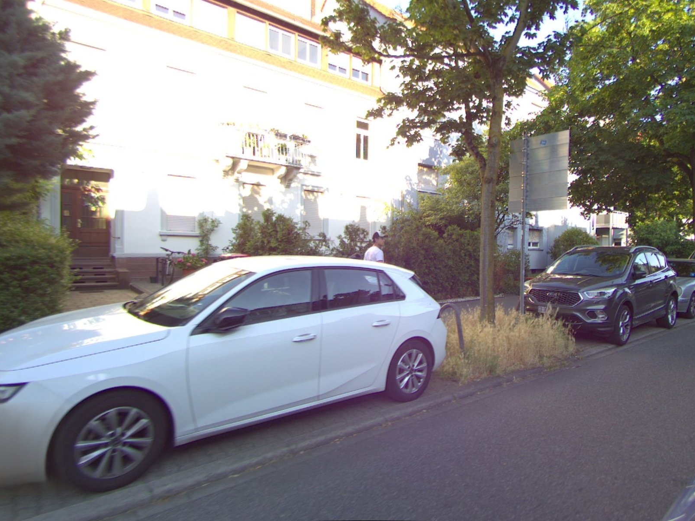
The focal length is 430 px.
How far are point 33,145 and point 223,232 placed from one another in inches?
379

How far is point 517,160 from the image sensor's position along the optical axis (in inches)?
282

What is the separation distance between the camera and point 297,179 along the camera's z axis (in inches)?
693

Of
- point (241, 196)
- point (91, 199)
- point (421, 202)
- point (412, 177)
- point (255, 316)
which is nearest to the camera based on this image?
point (255, 316)

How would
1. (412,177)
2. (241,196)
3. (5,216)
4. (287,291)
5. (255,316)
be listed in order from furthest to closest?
(412,177) > (241,196) > (5,216) > (255,316) > (287,291)

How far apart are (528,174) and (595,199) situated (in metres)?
12.2

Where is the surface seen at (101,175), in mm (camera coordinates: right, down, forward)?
(-8015, -2684, 14487)

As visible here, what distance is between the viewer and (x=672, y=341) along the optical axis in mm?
7226

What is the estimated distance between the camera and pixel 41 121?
6146 mm

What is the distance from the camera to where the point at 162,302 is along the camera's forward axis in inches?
145

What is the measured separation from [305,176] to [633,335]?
13.1 m

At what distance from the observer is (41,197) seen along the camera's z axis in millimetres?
12775

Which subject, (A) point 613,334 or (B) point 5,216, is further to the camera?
(B) point 5,216

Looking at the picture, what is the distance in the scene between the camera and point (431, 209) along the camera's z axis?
1757 centimetres

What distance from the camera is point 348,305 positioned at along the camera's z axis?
4791 millimetres

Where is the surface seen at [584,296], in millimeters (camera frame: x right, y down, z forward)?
(3985, 586, 7045)

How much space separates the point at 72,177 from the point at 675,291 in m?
16.9

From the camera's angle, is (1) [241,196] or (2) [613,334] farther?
(1) [241,196]

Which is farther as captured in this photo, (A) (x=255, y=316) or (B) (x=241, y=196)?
(B) (x=241, y=196)

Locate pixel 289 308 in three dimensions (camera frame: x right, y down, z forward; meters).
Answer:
(-0.56, 0.45, 4.25)

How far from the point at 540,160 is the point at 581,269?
7.73 ft

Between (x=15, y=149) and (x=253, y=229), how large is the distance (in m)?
7.10

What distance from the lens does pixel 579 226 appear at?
2722cm
